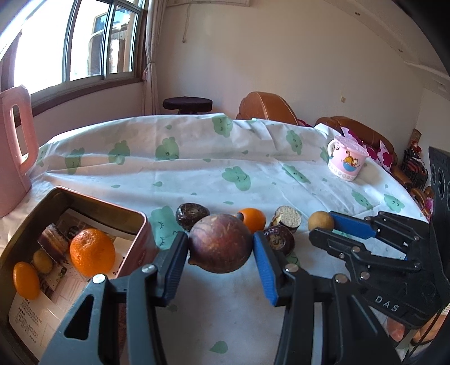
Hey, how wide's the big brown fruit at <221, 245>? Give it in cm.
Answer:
My estimate is 4.2 centimetres.
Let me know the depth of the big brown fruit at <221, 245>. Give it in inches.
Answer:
About 4.0 inches.
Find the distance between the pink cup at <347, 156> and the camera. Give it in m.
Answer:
The depth is 0.306 metres.
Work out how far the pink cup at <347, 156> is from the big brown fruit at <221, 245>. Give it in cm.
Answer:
37.1 centimetres or so.
